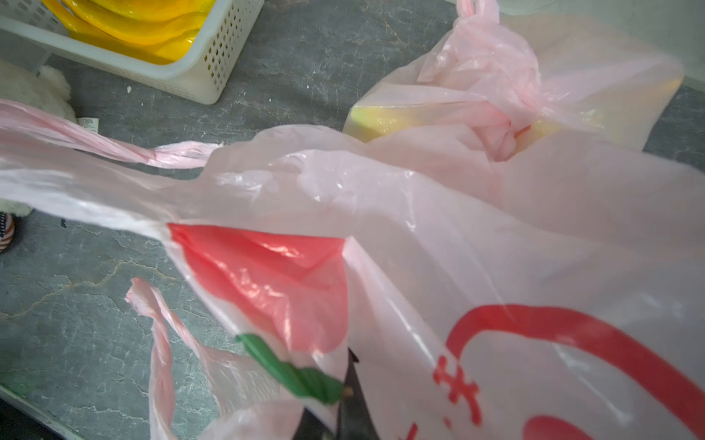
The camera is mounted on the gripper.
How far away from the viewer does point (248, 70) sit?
The depth is 0.361 metres.
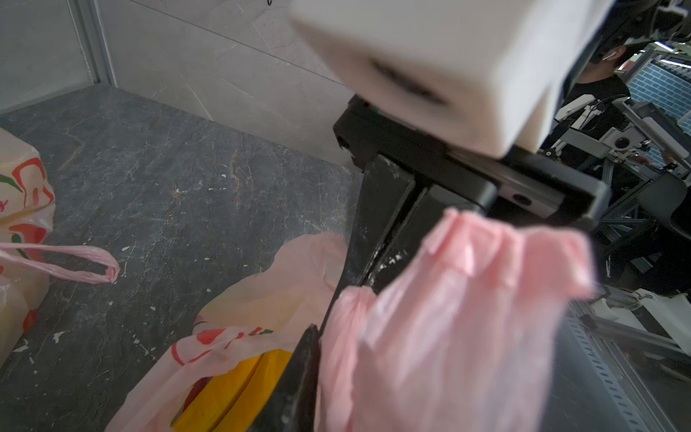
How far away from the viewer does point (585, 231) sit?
The depth is 0.073 metres.
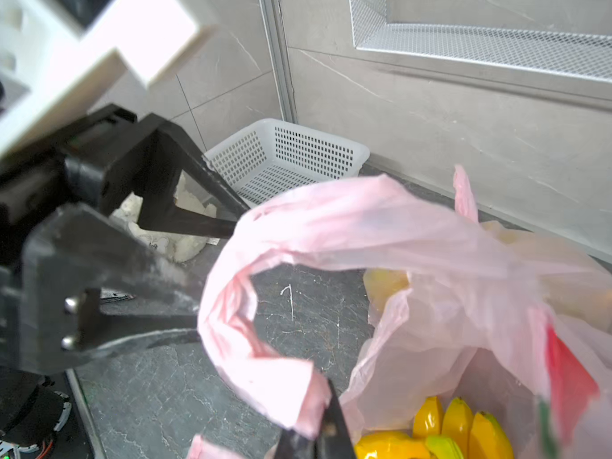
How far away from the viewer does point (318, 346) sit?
The depth is 0.466 metres.
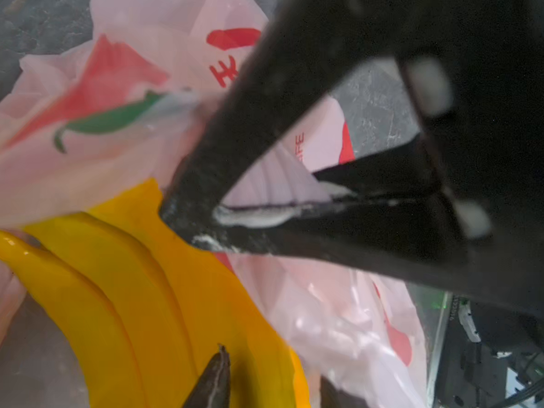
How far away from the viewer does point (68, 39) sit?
The depth is 0.320 metres.
